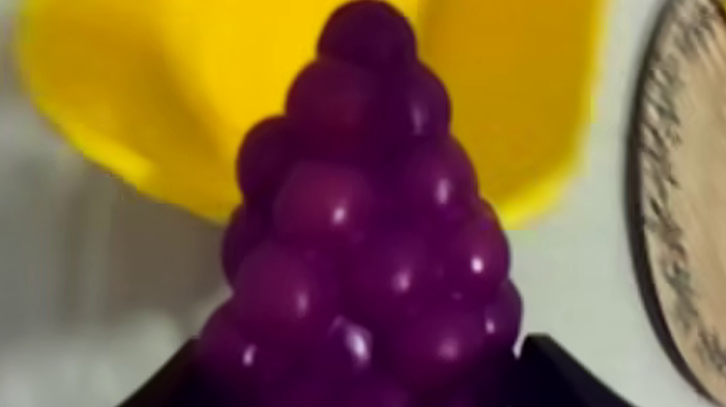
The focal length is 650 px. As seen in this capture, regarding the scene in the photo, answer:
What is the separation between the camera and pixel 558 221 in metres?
0.334

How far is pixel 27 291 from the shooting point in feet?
0.946

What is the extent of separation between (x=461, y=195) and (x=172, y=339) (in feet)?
0.737

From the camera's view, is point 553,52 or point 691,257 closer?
point 553,52

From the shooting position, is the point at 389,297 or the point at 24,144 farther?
the point at 24,144

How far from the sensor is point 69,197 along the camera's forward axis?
11.46 inches

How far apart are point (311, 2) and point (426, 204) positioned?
221mm

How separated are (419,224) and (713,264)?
12.08 inches

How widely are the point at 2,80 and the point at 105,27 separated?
8.9 cm

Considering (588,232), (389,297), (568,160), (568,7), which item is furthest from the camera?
(588,232)

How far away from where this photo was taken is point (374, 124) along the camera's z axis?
0.113 metres

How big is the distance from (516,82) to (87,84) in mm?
165

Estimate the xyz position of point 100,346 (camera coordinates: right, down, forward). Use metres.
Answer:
(-0.129, 0.070, 0.295)

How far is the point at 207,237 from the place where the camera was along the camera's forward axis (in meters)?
0.303

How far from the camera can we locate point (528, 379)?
12.2cm

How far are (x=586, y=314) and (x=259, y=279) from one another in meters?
0.273

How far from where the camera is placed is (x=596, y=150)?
0.337 metres

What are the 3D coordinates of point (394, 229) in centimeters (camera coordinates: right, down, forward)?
(0.6, 0.5, 11.4)

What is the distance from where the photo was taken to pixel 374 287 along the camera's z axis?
0.110 meters

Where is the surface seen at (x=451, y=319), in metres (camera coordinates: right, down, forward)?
(0.016, 0.021, 0.113)

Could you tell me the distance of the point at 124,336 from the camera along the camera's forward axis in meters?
0.297

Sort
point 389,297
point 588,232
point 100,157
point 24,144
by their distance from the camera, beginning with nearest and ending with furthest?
point 389,297
point 100,157
point 24,144
point 588,232

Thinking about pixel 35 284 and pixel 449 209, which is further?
pixel 35 284
